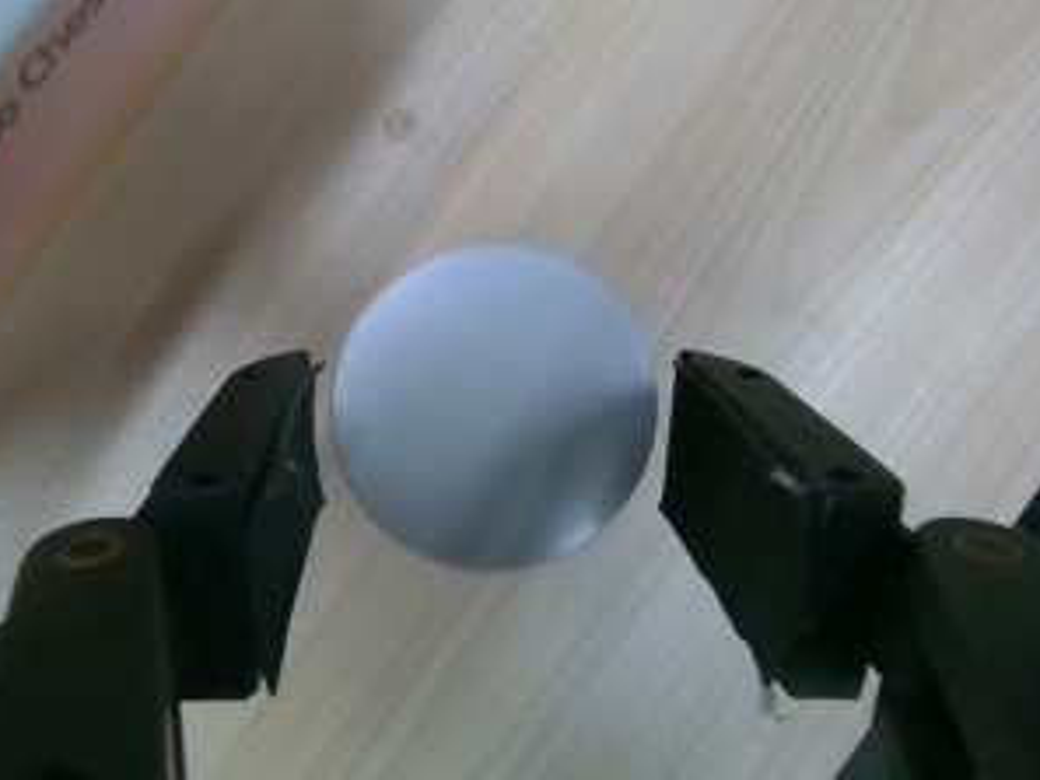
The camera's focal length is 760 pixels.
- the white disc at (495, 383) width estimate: 35 mm
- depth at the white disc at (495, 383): 87 mm
